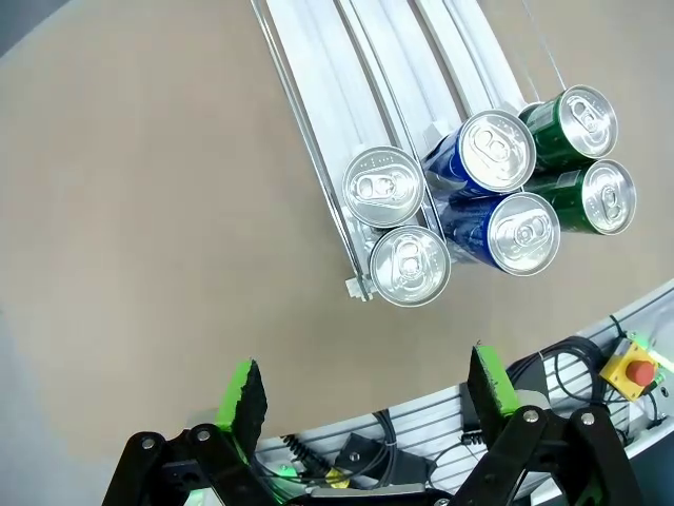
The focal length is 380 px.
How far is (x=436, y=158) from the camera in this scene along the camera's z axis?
0.279 m

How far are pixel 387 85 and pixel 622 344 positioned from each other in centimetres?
52.1

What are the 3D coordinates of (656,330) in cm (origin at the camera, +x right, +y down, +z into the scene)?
(56.1, 12.8, 49.1)

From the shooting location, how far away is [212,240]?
0.370 metres

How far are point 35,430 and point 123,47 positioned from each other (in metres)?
0.566

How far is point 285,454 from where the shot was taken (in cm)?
54.1

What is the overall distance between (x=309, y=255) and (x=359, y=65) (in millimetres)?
193

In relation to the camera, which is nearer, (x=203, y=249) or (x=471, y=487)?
(x=471, y=487)

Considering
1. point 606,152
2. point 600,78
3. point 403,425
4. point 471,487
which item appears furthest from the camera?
point 403,425

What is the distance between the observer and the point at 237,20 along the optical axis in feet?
1.130

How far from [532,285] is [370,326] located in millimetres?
175

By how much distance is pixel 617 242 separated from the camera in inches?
13.85

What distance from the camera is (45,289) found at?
38.6 centimetres

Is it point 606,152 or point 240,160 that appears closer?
point 606,152

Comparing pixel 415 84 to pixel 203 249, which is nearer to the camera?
pixel 415 84

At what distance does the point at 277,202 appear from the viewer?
1.192 feet

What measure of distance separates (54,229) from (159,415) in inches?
10.29

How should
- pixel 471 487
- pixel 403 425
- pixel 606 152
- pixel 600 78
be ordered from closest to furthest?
1. pixel 471 487
2. pixel 606 152
3. pixel 600 78
4. pixel 403 425

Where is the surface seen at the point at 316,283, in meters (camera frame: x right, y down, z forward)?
(-0.019, 0.025, 0.370)

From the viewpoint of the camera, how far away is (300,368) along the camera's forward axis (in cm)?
38.0

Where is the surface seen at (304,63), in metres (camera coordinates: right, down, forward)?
(-0.031, -0.190, 0.341)

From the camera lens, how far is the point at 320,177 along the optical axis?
35.7 centimetres

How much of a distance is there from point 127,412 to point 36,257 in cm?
23.0
